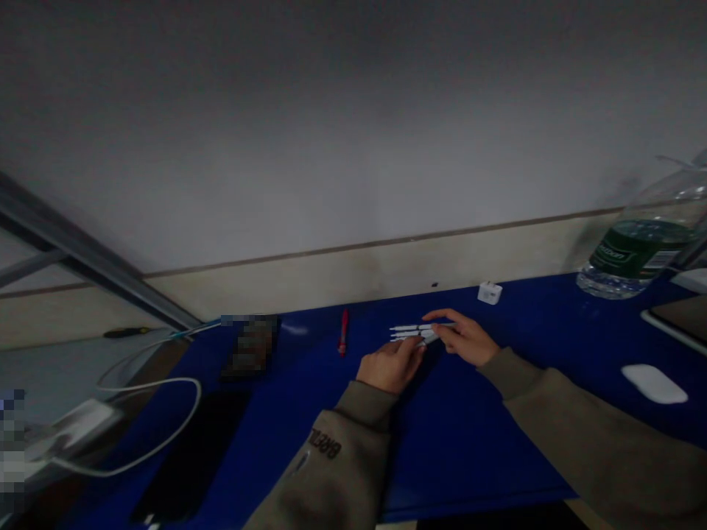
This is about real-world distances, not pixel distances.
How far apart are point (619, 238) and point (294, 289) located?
634mm

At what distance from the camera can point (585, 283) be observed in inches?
16.87

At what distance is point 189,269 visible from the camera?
20.30 inches

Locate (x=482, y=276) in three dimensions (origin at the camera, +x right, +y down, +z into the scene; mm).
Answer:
(300, 34, 515)

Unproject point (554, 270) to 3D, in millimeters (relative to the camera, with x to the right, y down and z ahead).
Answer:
(460, 16, 485)

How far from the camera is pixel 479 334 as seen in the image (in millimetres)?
322

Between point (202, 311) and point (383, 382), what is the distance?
0.503 metres

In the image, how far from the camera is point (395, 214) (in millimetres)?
420

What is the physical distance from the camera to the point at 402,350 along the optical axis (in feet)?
1.101

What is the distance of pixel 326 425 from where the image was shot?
11.71 inches

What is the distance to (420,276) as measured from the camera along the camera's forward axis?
1.728 feet

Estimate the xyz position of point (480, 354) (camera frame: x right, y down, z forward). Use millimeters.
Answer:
(175, 164, 305)

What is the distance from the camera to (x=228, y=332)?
0.575 metres

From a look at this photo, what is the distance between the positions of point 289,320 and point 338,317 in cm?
11.5

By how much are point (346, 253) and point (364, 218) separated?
127mm

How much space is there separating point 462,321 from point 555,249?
1.100ft

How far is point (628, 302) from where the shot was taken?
399 mm

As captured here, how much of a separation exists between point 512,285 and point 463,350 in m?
0.307
